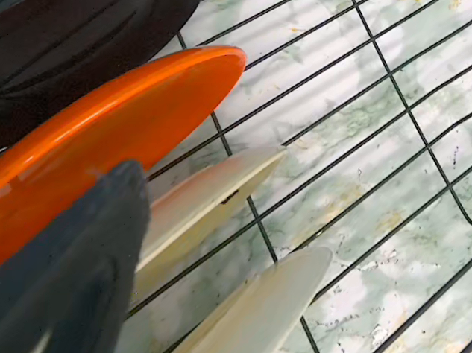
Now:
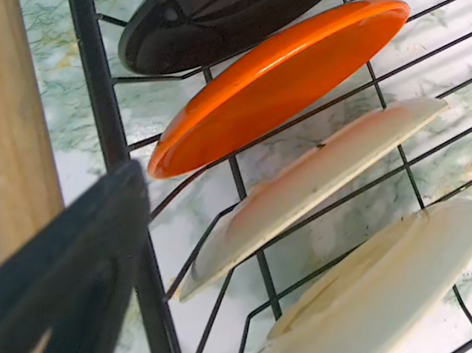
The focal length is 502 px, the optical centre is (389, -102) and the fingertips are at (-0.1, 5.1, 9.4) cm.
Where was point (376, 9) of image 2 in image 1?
[194, 59]
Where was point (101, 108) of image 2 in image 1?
out of view
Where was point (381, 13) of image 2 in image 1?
[203, 63]
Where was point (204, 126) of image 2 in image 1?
out of view
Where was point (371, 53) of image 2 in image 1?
[214, 103]
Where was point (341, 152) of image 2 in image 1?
[148, 226]
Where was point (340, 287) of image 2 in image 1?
out of view
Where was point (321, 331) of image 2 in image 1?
out of view
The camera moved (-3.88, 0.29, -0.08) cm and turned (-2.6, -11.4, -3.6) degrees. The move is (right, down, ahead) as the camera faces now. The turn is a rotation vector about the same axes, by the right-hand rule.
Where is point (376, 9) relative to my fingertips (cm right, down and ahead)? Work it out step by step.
In image 1: (194, 59)
Lens distortion: small
Without the rotation = (194, 59) rotated by (2.6, 11.4, 3.6) degrees = (295, 17)
Parallax in x = 295 − 376 = -81 px
Pixels from centre = 295 − 389 = -94 px
Depth = (focal length × move right − pixels from centre × move ahead) ÷ parallax = (502 × (-3.88) − (-94) × (-0.08)) ÷ (-81) = (-1947.76 − 7.52) ÷ (-81) = -1955.28 ÷ (-81) = 24.1 cm
Right of the camera ≈ -0.6 cm
Down from the camera ≈ 5.0 cm
Offset = (right, down, depth) − fingertips = (-0.6, 5.0, 24.1) − (-0.1, 5.1, 9.4) = (-0.5, -0.1, 14.7) cm
Would the fingertips close on that exact spot? no
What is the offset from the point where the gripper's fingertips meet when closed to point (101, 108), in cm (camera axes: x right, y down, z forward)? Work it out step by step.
In image 1: out of view, so can't triangulate
Estimated depth ≈ 19.4 cm
Right of the camera ≈ -11.2 cm
Down from the camera ≈ 7.6 cm
Offset = (right, down, depth) − fingertips = (-11.2, 7.6, 19.4) − (-0.1, 5.1, 9.4) = (-11.1, 2.5, 10.0) cm
Would the fingertips close on that exact spot? no
